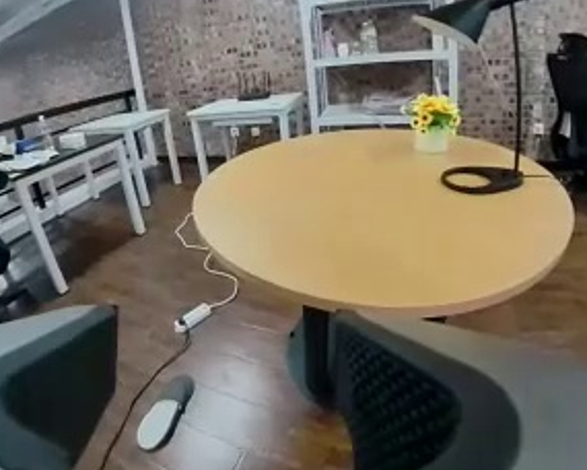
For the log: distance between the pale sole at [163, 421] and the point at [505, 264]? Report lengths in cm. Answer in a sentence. The segment joining the pale sole at [163, 421] and the point at [505, 264] has a length of 115.2 centimetres.
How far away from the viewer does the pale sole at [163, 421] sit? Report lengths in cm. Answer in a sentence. Measured from the camera, the pale sole at [163, 421] is 103.8 centimetres away.
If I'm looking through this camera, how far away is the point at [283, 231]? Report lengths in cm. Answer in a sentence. The point at [283, 231] is at a depth of 70.0 centimetres.
